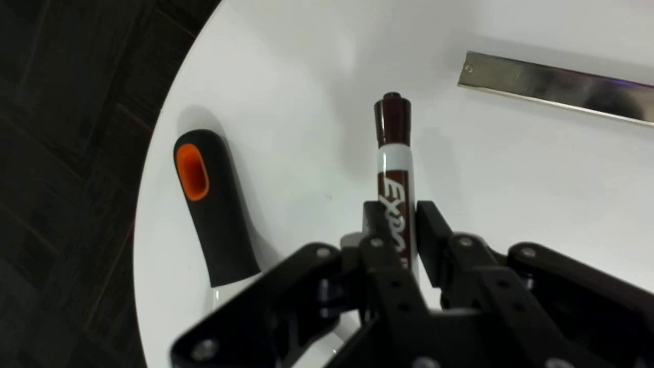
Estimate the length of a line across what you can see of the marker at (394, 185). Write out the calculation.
Real size ≈ 1.6 cm
Edge pixels: (377, 186), (413, 185)
Size in pixels = √((413 − 377)² + (186 − 185)²) = 36 px
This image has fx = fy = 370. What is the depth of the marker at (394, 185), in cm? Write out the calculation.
Distance = focal length × real size / size in pixels = 370 × 1.6 / 36 = 16.4 cm
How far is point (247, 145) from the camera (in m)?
0.252
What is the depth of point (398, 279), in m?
0.099
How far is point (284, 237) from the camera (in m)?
0.257
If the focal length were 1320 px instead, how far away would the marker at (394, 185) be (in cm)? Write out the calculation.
Distance = focal length × real size / size in pixels = 1320 × 1.6 / 36 = 58.7 cm
